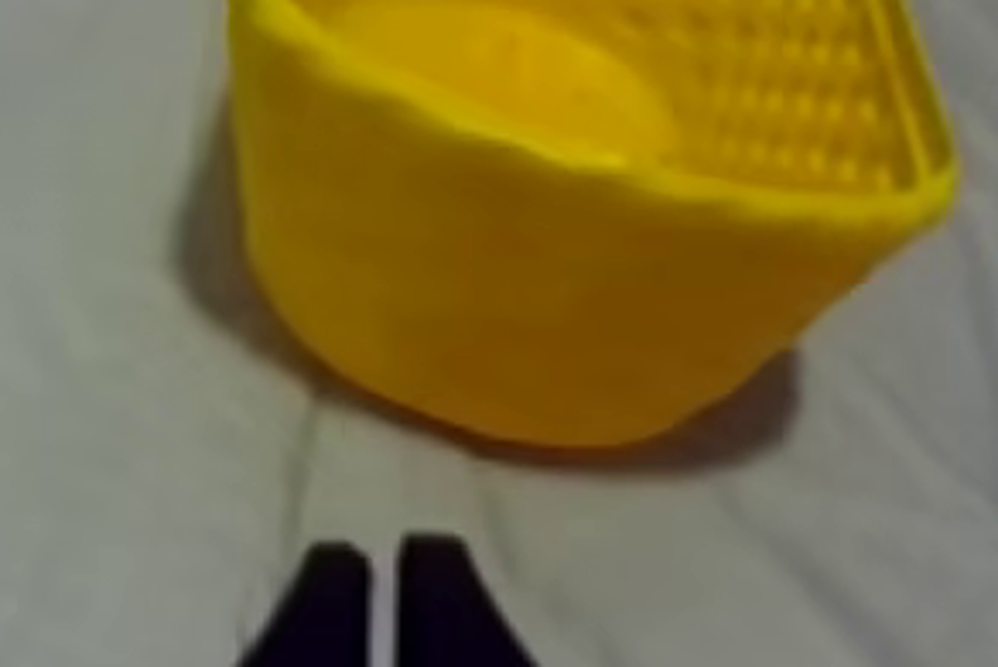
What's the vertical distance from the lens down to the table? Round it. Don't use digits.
Ten inches.
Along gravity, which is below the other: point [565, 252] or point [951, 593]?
Point [951, 593].
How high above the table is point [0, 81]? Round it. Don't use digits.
Zero inches.
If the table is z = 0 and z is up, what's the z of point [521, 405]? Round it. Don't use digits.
One inch.
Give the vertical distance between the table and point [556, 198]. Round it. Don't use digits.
Four inches.
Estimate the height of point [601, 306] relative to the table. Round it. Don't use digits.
Three inches.
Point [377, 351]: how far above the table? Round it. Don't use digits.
One inch.
